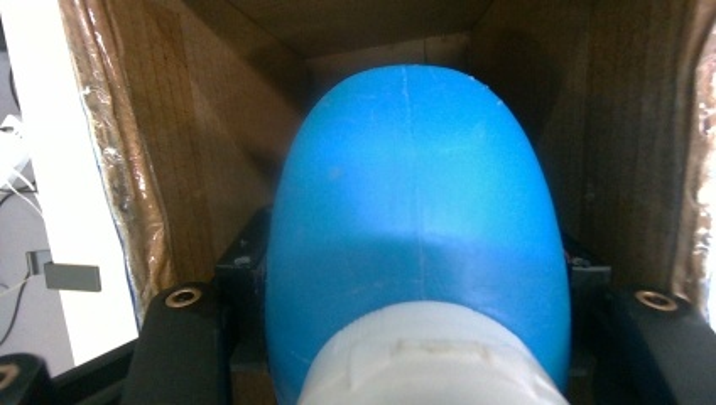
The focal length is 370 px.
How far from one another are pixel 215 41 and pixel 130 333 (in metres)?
0.268

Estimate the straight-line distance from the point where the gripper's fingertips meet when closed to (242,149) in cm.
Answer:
5.2

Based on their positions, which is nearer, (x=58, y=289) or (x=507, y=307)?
(x=507, y=307)

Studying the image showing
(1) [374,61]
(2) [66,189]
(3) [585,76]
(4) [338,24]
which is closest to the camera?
(3) [585,76]

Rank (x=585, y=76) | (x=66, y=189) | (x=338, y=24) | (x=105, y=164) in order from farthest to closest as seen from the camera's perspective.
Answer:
1. (x=66, y=189)
2. (x=338, y=24)
3. (x=585, y=76)
4. (x=105, y=164)

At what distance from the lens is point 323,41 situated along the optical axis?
0.171m

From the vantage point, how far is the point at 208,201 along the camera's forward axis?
0.092 meters

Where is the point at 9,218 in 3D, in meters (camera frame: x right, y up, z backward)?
(-0.950, -0.042, -0.991)

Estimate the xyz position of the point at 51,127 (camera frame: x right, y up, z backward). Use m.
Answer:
(-0.217, 0.054, -0.257)

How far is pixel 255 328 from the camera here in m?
0.078

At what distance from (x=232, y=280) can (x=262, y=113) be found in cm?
7.8

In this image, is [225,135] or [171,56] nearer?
[171,56]

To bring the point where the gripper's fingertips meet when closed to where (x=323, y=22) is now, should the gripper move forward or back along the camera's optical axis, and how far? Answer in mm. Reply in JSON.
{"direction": "forward", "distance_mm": 30}

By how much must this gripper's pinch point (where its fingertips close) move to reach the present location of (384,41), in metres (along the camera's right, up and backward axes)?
(0.004, 0.091, -0.075)

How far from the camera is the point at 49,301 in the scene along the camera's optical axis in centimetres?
102.9

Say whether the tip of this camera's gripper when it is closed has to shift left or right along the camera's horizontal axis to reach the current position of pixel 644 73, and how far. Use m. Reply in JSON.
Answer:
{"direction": "right", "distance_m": 0.041}

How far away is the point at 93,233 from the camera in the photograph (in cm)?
26.9

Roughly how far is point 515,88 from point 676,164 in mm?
75

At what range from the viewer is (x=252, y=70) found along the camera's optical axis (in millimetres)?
129

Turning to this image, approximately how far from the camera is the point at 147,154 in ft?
0.230

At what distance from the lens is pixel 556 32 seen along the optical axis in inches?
3.83

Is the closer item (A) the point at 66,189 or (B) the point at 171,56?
(B) the point at 171,56

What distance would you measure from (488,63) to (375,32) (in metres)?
0.053

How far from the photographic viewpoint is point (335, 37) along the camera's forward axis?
0.168m

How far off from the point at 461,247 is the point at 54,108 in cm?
30.6

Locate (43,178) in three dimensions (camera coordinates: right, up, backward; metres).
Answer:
(-0.231, 0.018, -0.266)

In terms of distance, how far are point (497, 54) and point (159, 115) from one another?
0.421 ft
